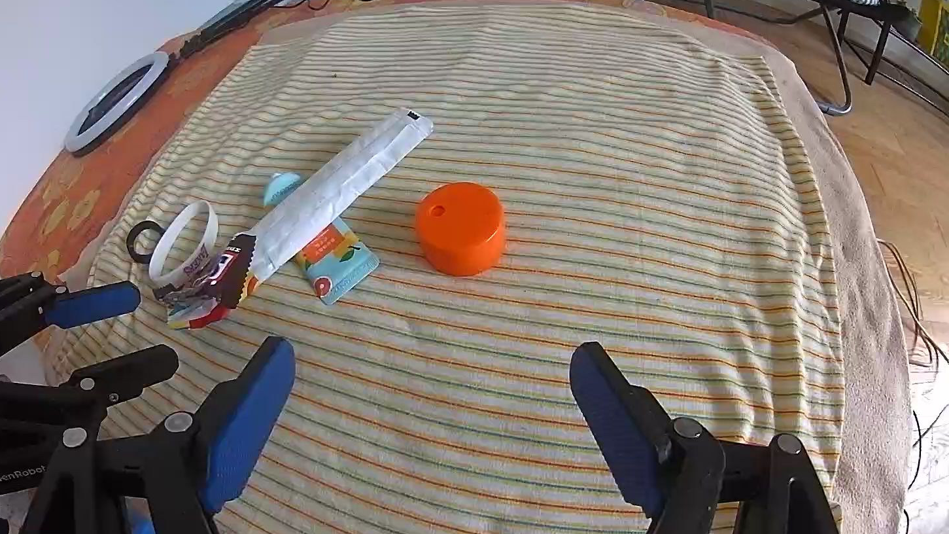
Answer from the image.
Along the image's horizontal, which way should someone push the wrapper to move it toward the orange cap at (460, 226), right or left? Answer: right
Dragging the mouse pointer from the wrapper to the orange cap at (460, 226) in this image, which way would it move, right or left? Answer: right
